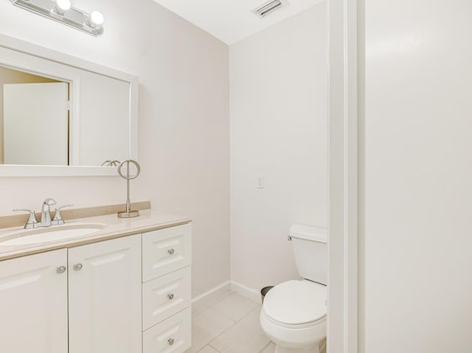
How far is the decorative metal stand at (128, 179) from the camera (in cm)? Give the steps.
Endpoints: (128, 159), (128, 218)
True size ≈ 37.2 cm
Size in pixels = 218 - 159 = 59 px
Focal length ≈ 240 px
Depth = focal length * true size / size in pixels = 240 * 37.2 / 59 = 151.3 cm
